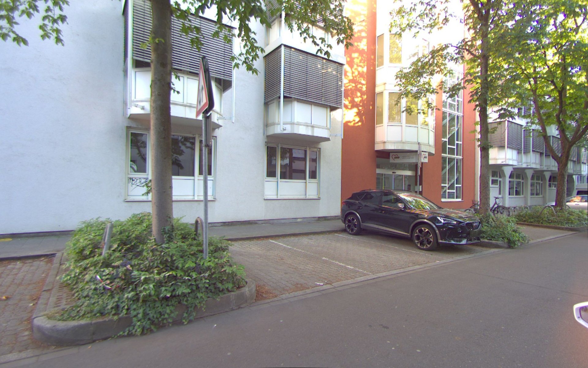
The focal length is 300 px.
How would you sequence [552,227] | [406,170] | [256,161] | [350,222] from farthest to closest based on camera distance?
[406,170], [552,227], [256,161], [350,222]

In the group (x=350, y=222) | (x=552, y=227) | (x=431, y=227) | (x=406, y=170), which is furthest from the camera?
(x=406, y=170)

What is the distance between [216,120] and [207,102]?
229 inches

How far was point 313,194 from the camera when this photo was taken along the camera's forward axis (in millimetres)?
13122

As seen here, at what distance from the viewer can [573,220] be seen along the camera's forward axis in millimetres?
13278

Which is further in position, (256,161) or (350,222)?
(256,161)

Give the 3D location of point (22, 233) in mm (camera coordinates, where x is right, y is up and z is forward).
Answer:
(-6896, -1150, 7596)

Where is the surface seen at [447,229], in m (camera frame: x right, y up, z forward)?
(3.90, -1.08, 7.78)

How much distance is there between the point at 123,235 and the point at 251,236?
3995 millimetres

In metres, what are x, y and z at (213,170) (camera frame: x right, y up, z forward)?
(-2.88, 0.55, 10.51)

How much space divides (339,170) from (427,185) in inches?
290

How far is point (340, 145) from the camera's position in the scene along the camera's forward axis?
1427 centimetres

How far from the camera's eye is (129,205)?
29.5 ft

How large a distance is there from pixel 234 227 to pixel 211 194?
1459 millimetres

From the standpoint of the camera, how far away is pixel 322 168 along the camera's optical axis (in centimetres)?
1327

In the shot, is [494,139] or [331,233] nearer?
[331,233]

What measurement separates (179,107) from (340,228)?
255 inches

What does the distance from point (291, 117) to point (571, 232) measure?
11485 millimetres

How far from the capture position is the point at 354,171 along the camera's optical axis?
14.8 meters

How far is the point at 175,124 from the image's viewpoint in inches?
382

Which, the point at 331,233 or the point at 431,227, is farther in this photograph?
the point at 331,233

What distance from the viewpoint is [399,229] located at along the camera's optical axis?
28.4 feet

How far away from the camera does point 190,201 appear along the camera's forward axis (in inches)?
391
